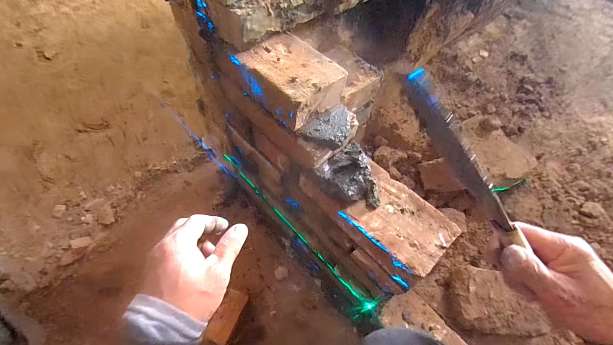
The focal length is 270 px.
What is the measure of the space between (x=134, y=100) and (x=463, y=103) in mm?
1157

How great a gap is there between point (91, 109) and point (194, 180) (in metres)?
0.490

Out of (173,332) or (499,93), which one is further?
(499,93)

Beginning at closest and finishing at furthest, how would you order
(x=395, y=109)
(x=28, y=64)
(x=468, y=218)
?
(x=468, y=218) → (x=395, y=109) → (x=28, y=64)

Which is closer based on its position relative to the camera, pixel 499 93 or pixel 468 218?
pixel 468 218

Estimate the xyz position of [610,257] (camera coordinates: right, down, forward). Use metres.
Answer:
(0.839, 0.235, 0.745)

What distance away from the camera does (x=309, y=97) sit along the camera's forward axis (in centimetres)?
34.9

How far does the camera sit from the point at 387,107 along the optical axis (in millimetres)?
910

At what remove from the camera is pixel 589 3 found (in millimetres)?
1469

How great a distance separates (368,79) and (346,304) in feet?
1.678

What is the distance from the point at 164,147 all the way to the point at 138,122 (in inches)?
6.05

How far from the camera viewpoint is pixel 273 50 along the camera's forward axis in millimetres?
399

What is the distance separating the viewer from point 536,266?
24.0 cm

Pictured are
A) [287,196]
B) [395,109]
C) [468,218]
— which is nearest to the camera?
[287,196]

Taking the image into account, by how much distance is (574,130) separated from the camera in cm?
91.6

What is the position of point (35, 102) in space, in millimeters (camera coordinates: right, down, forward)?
(-961, -249, 958)

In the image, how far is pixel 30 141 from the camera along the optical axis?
866 millimetres

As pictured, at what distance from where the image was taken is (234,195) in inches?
31.52

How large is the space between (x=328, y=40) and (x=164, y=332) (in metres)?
0.532

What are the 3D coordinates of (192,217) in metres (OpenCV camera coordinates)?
(-0.127, 0.051, 0.302)

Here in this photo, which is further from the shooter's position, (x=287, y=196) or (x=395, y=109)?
(x=395, y=109)

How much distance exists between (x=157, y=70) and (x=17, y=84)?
46.9cm

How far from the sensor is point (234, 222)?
0.744 m
